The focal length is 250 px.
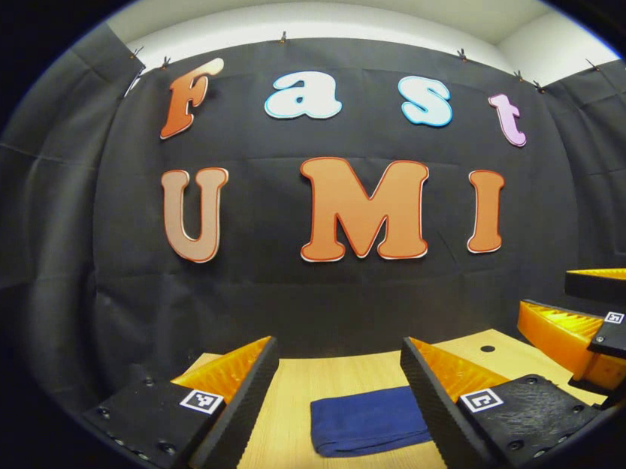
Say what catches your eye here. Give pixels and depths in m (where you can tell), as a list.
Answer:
- wooden table [339, 371]: 0.647 m
- jeans [367, 420]

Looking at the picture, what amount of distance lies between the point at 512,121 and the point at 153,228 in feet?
5.032

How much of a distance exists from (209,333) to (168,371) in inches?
16.32

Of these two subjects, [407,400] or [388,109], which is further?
[388,109]

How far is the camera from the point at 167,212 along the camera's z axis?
2.420 feet

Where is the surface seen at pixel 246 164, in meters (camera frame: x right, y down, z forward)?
(-0.213, -0.250, 0.716)

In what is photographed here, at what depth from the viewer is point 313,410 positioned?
454 millimetres

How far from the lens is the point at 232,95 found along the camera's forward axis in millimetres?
704

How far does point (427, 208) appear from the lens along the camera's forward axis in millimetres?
700

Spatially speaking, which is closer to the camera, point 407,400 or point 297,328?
point 407,400

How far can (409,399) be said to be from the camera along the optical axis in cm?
45.1

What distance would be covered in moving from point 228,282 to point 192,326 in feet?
0.920

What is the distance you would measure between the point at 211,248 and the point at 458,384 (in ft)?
2.526

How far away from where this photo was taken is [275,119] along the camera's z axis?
27.69 inches

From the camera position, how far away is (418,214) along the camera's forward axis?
0.695 metres

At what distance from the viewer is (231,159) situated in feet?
2.352

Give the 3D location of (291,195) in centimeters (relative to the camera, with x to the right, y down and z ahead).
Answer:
(-6.7, -13.3, 71.3)
